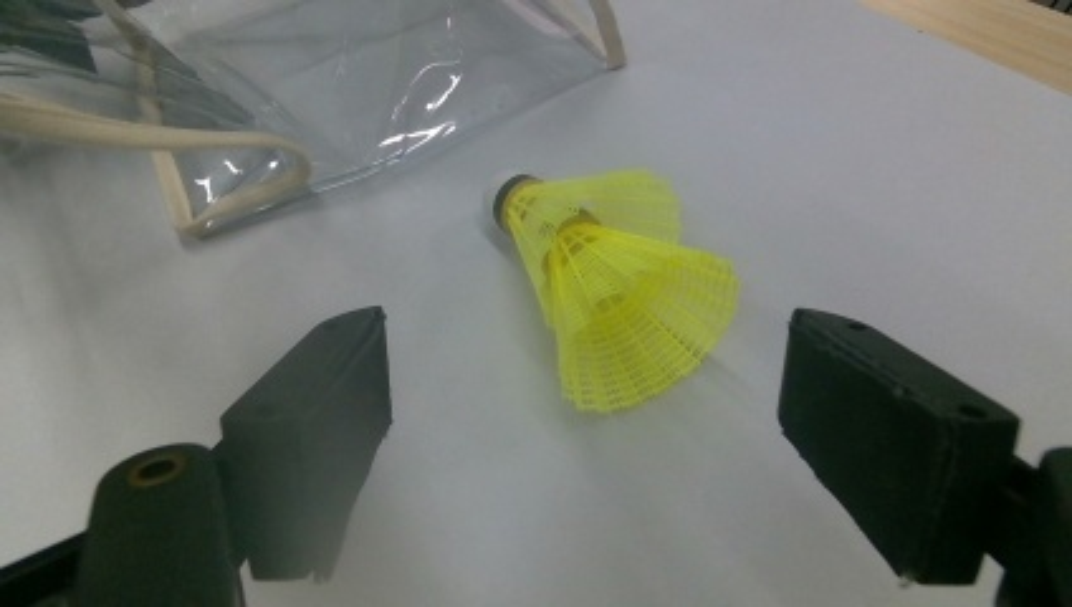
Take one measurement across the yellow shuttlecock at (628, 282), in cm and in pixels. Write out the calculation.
True size ~ 7.9 cm
Endpoints: (587, 178), (669, 385)
Size in pixels = sqrt((669 - 587)**2 + (385 - 178)**2) = 223 px
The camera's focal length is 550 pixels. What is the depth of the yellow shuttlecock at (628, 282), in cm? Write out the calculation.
Depth = focal length * true size / size in pixels = 550 * 7.9 / 223 = 19.5 cm
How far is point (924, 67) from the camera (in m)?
0.276
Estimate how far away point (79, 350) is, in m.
0.234
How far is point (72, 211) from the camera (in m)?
0.285
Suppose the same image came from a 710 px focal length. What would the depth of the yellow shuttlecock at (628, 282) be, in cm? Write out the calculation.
Depth = focal length * true size / size in pixels = 710 * 7.9 / 223 = 25.2 cm
